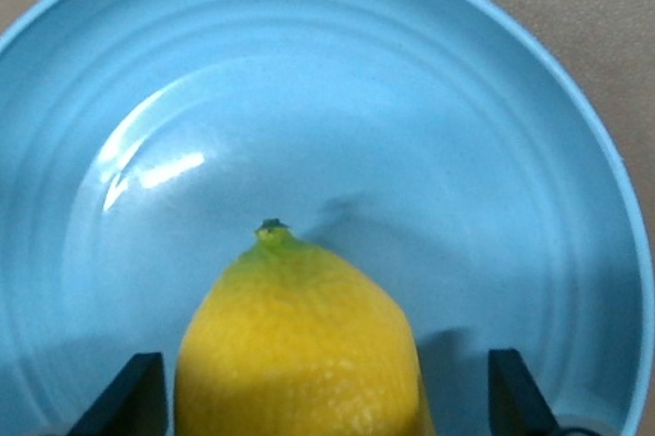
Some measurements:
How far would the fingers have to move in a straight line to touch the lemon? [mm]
49 millimetres
